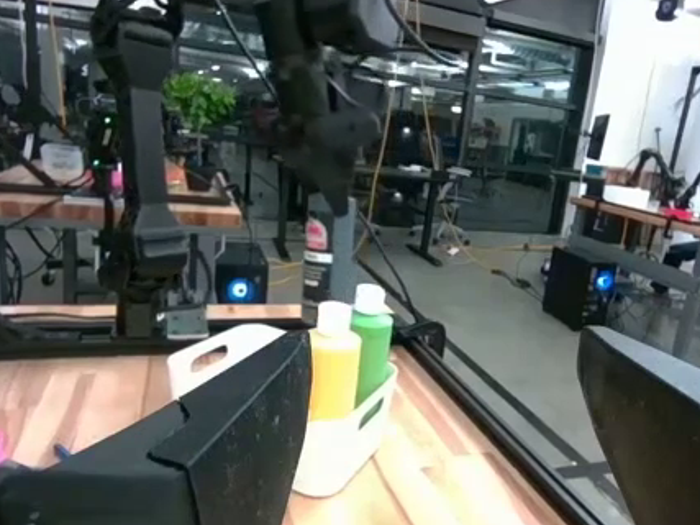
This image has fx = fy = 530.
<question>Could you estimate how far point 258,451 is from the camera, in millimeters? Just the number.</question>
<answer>78</answer>
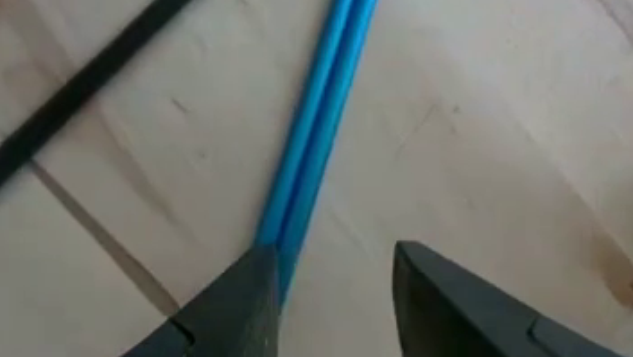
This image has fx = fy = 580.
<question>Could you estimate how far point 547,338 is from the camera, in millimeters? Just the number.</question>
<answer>72</answer>
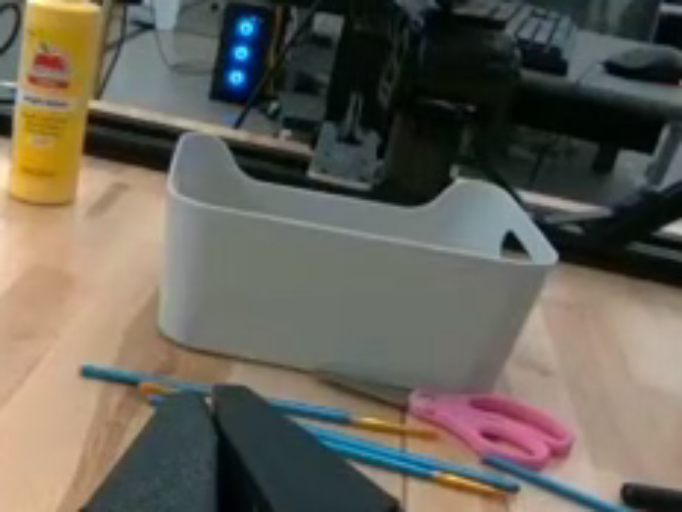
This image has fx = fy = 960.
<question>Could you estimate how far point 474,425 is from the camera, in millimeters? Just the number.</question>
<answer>491</answer>
